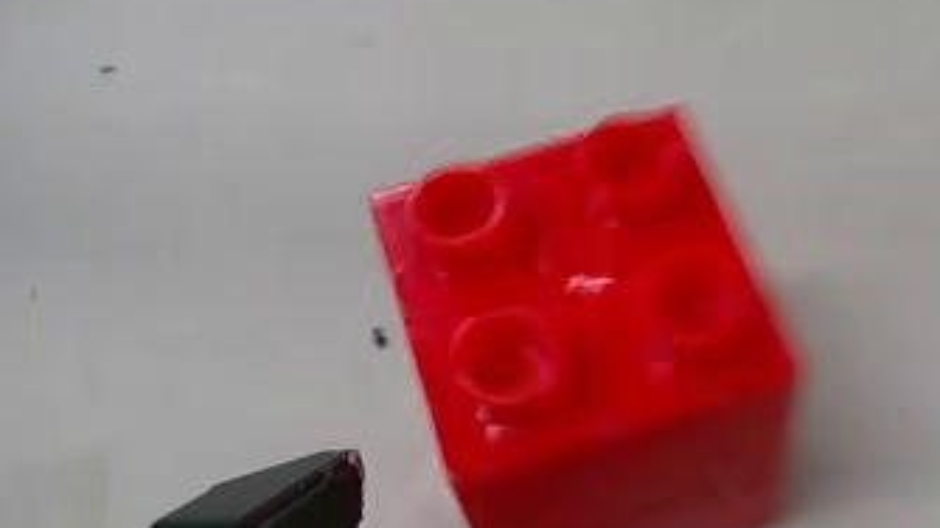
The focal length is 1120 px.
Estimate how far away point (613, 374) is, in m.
0.09
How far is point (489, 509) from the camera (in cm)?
9.7
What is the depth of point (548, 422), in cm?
9.3
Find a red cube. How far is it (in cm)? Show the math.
Position in the image: (582, 352)
Edge pixels: (429, 408), (768, 299)
Size in pixels = √((768 - 429)² + (408 - 299)²) = 356 px
Real size ≈ 3.0 cm
Distance from the camera = focal length · real size / size in pixels = 1120 · 3.0 / 356 = 9.4 cm
